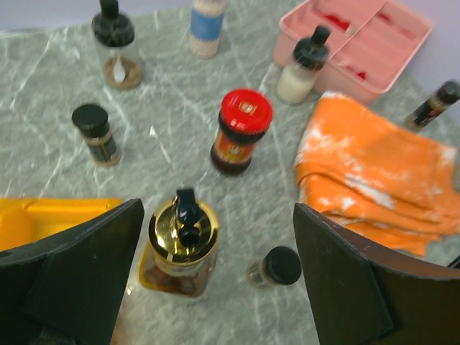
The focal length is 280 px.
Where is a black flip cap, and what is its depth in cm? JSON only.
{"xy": [283, 267], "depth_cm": 29.7}
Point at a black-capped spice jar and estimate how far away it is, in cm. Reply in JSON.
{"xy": [90, 118], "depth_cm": 33.6}
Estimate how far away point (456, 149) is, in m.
0.572
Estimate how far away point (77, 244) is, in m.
0.086
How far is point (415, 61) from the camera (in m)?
0.665
